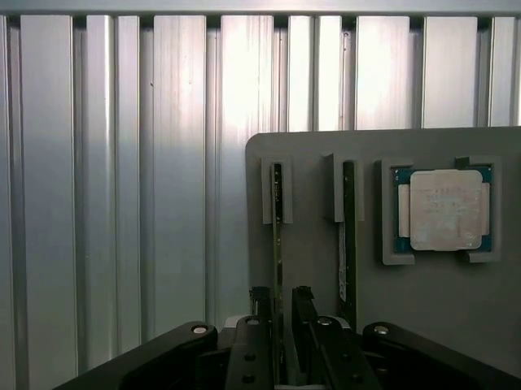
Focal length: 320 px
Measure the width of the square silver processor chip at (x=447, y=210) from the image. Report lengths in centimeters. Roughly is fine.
4 centimeters
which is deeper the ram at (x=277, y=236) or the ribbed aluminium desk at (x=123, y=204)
the ribbed aluminium desk
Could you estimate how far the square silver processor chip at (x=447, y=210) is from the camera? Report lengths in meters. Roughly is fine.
0.17 meters
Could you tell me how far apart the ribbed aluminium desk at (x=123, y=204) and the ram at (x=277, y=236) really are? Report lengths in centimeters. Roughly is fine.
10 centimeters
